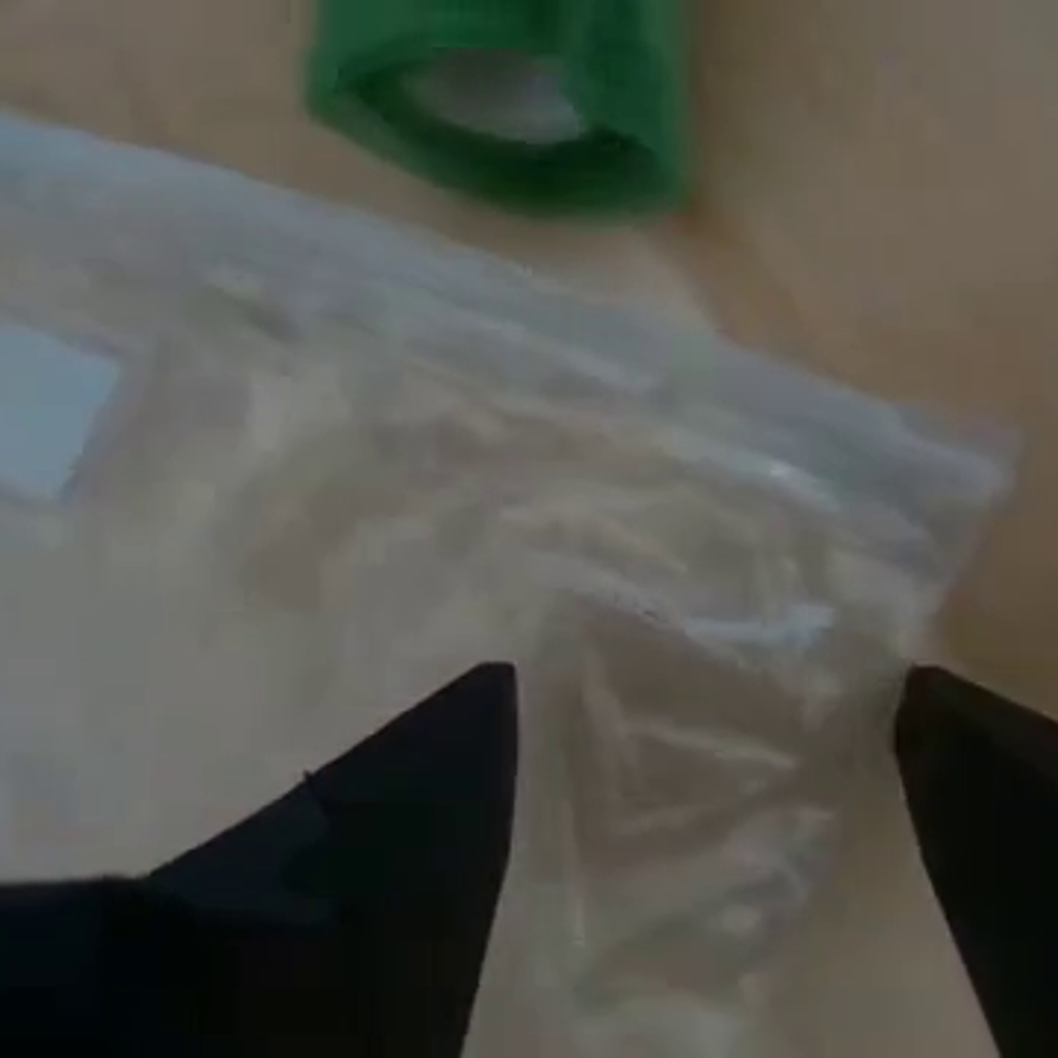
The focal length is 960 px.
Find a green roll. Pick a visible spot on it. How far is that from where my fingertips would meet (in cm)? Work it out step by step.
Where the fingertips would meet: at (720, 696), depth ≈ 10.9 cm
Green roll: at (512, 92), depth ≈ 12.0 cm
Ahead = object depth − fingertip depth = 12.0 − 10.9 = 1.1 cm
Right of the fingertips ≈ -2.5 cm
Down from the fingertips ≈ -7.4 cm
Straight-line distance = √(ahead² + right² + down²) = √(1.1² + (-2.5)² + (-7.4)²) = 7.9 cm
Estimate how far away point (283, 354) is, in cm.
12.9
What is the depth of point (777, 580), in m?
0.112
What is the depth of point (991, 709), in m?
0.091
